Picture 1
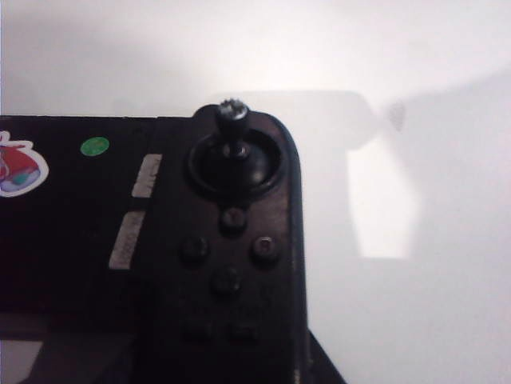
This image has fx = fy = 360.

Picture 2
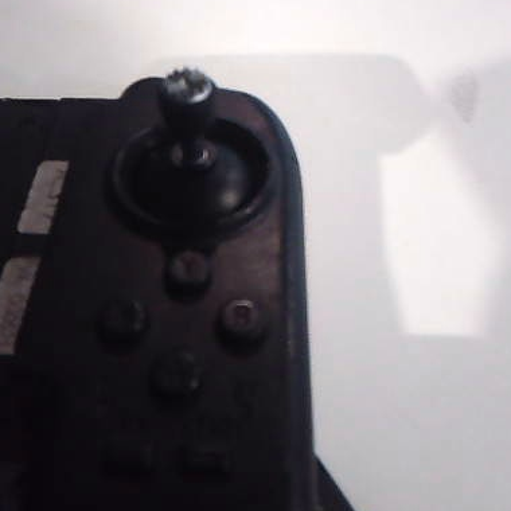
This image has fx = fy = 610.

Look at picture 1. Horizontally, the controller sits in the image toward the left.
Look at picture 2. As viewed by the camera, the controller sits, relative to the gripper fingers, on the left.
